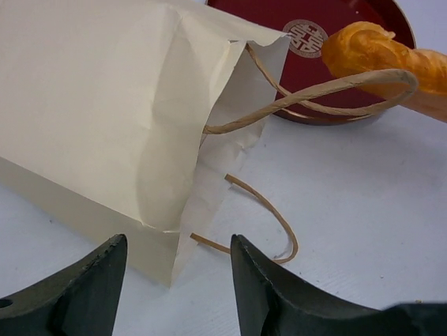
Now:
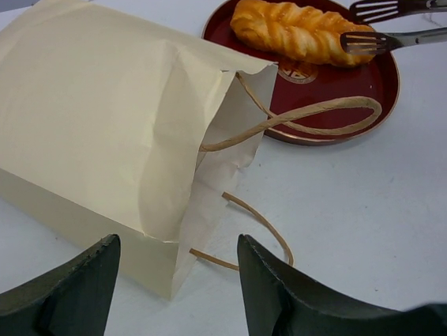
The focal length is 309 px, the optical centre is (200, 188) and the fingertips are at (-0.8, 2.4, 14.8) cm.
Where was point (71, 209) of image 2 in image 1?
[63, 195]
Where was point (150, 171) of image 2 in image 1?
[149, 154]
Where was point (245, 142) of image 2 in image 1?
[253, 124]
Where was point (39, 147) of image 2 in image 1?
[25, 125]
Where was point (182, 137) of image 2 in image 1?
[184, 117]
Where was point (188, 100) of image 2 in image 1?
[191, 74]
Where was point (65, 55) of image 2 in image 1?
[53, 20]
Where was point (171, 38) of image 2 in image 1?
[172, 2]
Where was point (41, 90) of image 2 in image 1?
[27, 60]
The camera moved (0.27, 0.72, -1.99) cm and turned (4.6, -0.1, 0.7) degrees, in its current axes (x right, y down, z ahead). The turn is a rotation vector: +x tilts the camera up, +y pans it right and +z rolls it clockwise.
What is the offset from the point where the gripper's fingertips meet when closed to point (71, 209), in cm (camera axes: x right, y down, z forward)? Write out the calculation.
Same point in image 1: (63, 195)
Lens distortion: small, but the parallax is too slight for a reliable depth
Depth by eye ≈ 24.4 cm
Right of the camera = (x − centre x) × depth ÷ focal length = (71 − 200) × 24.4 ÷ 309 = -10.2 cm
Down from the camera = (y − centre y) × depth ÷ focal length = (209 − 188) × 24.4 ÷ 309 = 1.7 cm
Offset = (right, down, depth) − fingertips = (-10.2, 1.7, 24.4) − (-0.8, 2.4, 14.8) = (-9.4, -0.7, 9.6) cm
Is that point where the fingertips would close? no
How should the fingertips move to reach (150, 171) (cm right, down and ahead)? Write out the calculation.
Same point in image 1: (149, 154)
Lens distortion: small
Corrected for the turn = (149, 154) rotated by (-4.6, 0.1, -0.7) degrees = (150, 180)
Disparity in y = 180 − 171 = 9 px, too small to triangulate
Depth by eye ≈ 22.0 cm
Right of the camera = (x − centre x) × depth ÷ focal length = (150 − 200) × 22.0 ÷ 309 = -3.6 cm
Down from the camera = (y − centre y) × depth ÷ focal length = (171 − 188) × 22.0 ÷ 309 = -1.2 cm
Offset = (right, down, depth) − fingertips = (-3.6, -1.2, 22.0) − (-0.8, 2.4, 14.8) = (-2.8, -3.6, 7.2) cm
Is that point where the fingertips would close? no
